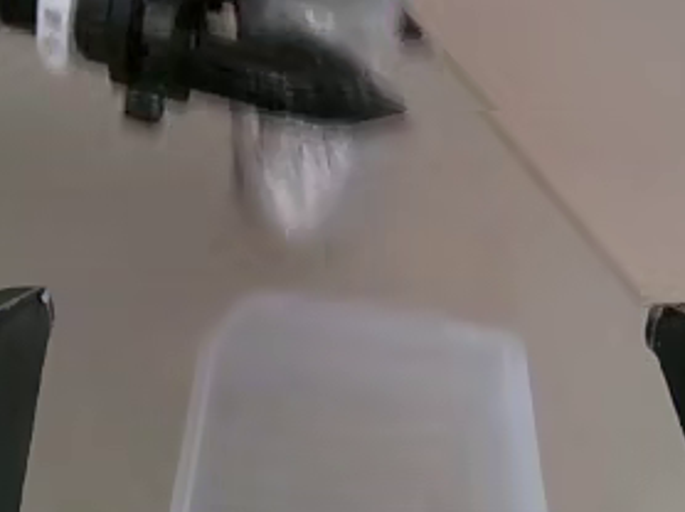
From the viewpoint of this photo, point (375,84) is 326 mm away.
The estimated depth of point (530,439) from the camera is 348 mm.
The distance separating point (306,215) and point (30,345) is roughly 296 mm.
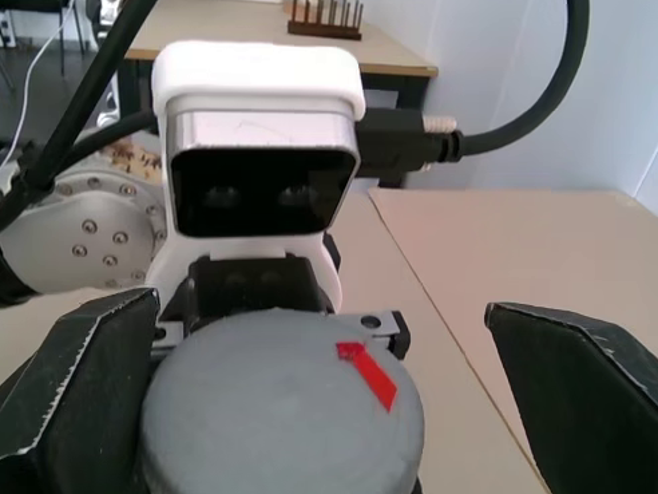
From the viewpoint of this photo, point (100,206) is 200 mm away.
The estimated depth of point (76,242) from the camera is 206 mm.
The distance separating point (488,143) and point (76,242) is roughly 158 mm.
